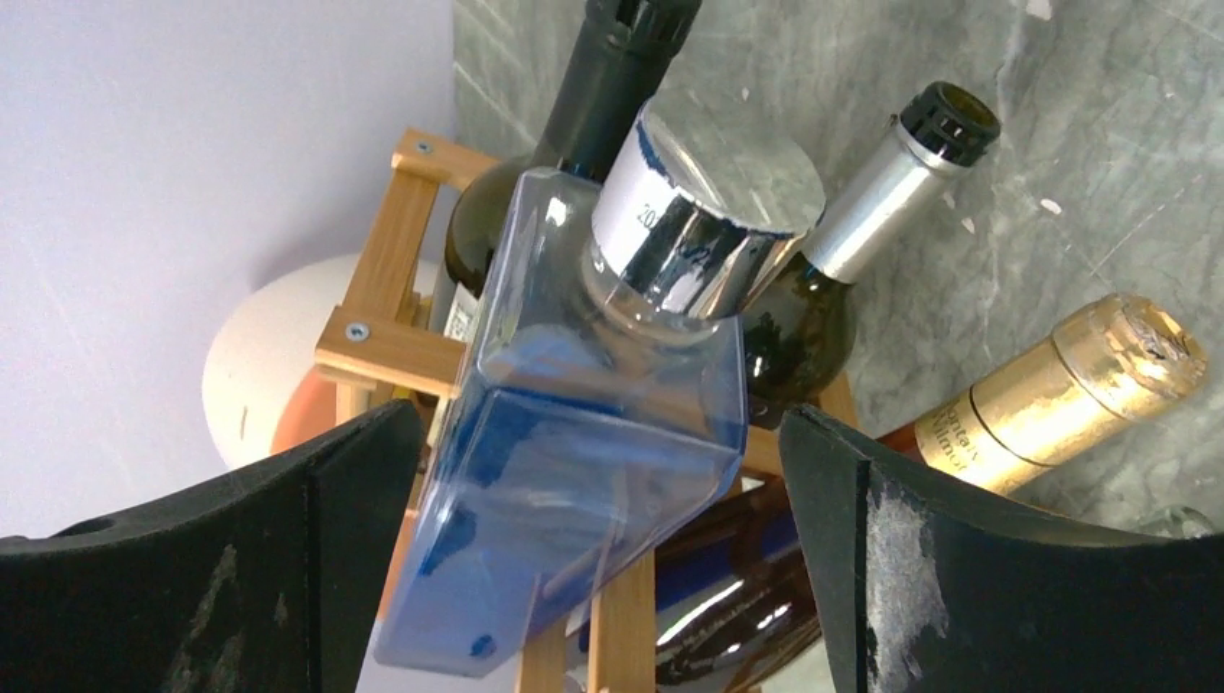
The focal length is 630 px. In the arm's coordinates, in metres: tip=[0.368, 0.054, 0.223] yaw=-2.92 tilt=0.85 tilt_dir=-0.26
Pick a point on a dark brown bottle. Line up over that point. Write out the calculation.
Dark brown bottle: at (941, 136)
Where the gripper would land: (599, 422)
Gap right in the picture ≈ 0.019 m
Gap up in the picture ≈ 0.051 m
Picture right, in the arm's axes = (cos(yaw), sin(yaw)) = (cos(-2.92), sin(-2.92)) = (-0.976, -0.220)
Picture up, in the arm's axes = (-sin(yaw), cos(yaw)) = (0.220, -0.976)
Move = gap right × picture right + gap up × picture up = 0.019 × (-0.976, -0.220) + 0.051 × (0.220, -0.976) = (-0.007, -0.054) m
Goal = tip + move = (0.368, 0.054) + (-0.007, -0.054) = (0.361, 0.000) m
Length of the move = √((-0.007)² + (-0.054)²) = 0.054 m
Lined up to begin with (within 0.02 m)? 0.054 ≥ 0.02, so no
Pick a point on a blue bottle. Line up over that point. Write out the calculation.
Blue bottle: at (596, 425)
Where the gripper would land: (599, 422)
Gap right in the picture ≈ 0.025 m
Gap up in the picture ≈ 0.023 m
Picture right, in the arm's axes = (cos(yaw), sin(yaw)) = (cos(-2.92), sin(-2.92)) = (-0.976, -0.220)
Picture up, in the arm's axes = (-sin(yaw), cos(yaw)) = (0.220, -0.976)
Move = gap right × picture right + gap up × picture up = 0.025 × (-0.976, -0.220) + 0.023 × (0.220, -0.976) = (-0.019, -0.028) m
Goal = tip + move = (0.368, 0.054) + (-0.019, -0.028) = (0.349, 0.026) m
Length of the move = √((-0.019)² + (-0.028)²) = 0.034 m
Lined up to begin with (within 0.02 m)? 0.034 ≥ 0.02, so no
